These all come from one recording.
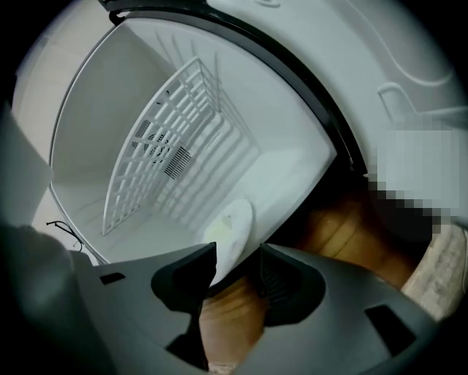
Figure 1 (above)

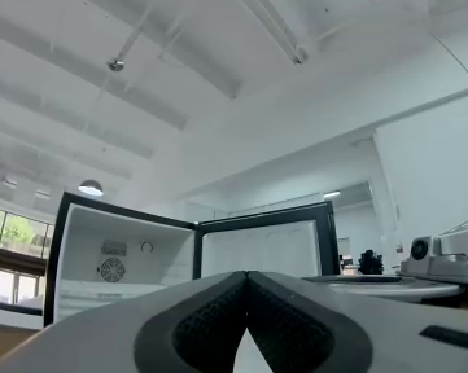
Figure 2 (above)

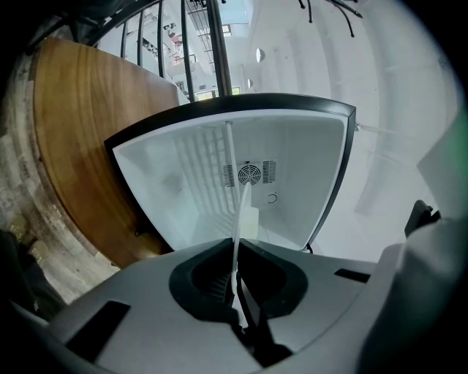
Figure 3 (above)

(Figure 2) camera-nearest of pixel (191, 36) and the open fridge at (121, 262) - the open fridge at (121, 262)
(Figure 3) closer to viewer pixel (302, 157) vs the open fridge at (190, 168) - pixel (302, 157)
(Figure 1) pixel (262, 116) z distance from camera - 5.7 inches
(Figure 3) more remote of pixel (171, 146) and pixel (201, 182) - pixel (201, 182)
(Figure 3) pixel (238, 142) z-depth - 12.7 inches
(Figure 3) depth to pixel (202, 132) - 11.9 inches
